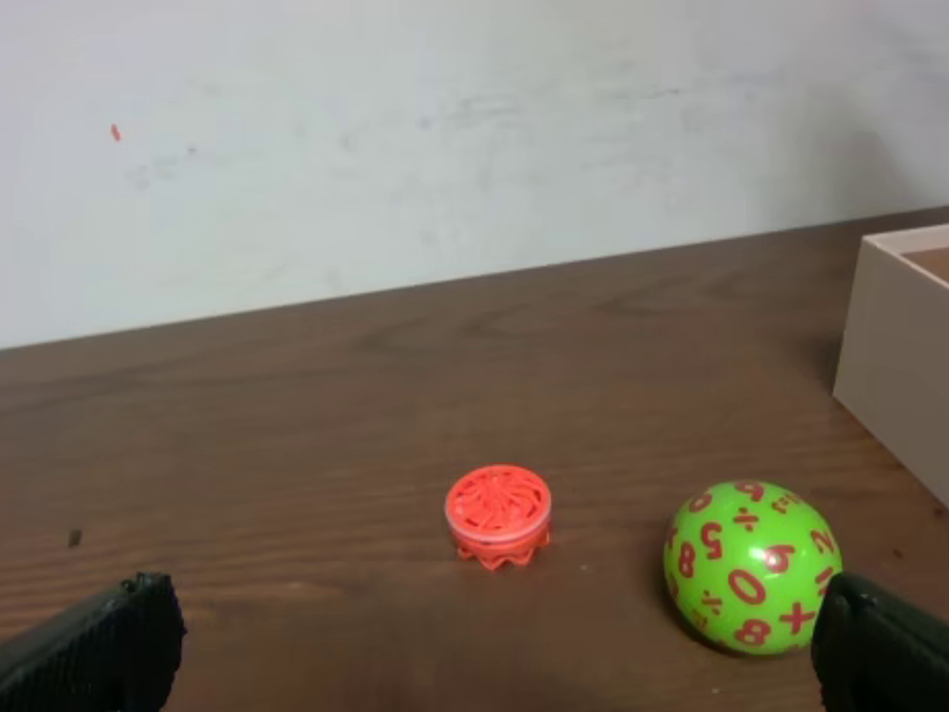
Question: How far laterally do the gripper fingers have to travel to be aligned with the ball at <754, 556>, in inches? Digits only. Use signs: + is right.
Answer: +4

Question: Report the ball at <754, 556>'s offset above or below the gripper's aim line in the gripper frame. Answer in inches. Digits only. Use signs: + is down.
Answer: +4

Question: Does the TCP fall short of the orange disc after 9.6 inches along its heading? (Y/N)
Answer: N

